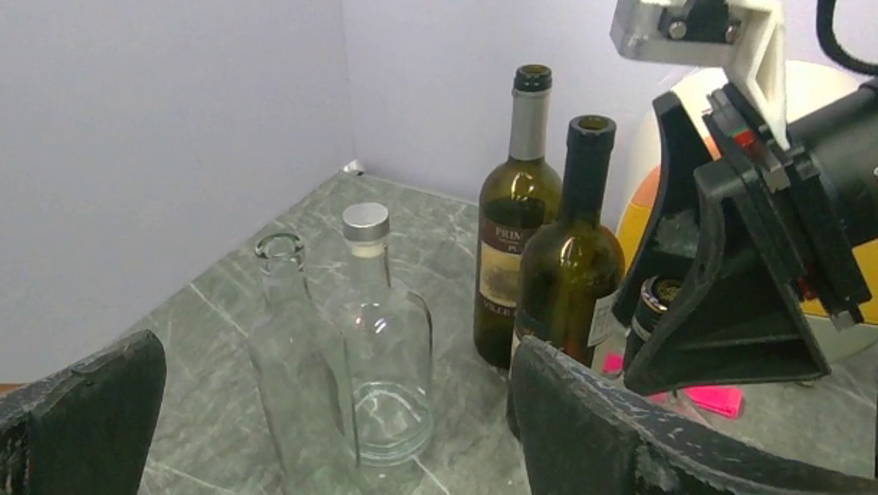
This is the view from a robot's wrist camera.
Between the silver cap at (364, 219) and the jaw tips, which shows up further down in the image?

The jaw tips

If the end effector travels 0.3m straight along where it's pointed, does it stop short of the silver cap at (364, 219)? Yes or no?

No

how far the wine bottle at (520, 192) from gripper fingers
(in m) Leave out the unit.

0.394

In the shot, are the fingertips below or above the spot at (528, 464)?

Above

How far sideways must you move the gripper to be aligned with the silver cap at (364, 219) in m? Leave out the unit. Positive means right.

+0.006

